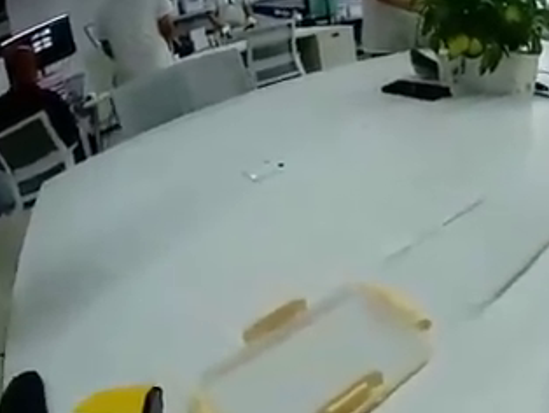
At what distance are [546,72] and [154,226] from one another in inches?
45.26

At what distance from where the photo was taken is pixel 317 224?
440mm

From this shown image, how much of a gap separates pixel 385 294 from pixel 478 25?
26.84 inches

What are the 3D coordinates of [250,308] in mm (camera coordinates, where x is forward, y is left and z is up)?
(348, 25, -97)

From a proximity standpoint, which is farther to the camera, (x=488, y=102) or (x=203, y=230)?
(x=488, y=102)

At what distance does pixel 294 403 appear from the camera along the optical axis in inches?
9.81

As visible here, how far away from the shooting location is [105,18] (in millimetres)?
2205

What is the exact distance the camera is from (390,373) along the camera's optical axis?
24.8cm

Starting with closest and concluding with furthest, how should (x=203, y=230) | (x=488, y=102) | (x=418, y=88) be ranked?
(x=203, y=230), (x=488, y=102), (x=418, y=88)

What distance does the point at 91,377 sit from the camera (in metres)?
0.313

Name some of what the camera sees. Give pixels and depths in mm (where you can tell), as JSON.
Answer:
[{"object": "clear container", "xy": [313, 385]}, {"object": "white tabletop", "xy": [336, 210], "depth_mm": 454}]

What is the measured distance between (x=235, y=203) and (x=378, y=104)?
45.4 centimetres

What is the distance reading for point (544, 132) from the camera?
0.528m

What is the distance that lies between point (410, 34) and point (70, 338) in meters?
1.734

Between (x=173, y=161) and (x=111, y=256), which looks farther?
(x=173, y=161)

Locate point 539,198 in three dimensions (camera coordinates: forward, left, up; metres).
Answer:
(0.374, -0.324, 0.013)

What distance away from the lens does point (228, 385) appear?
0.277 meters

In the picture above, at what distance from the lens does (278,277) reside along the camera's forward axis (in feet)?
1.236
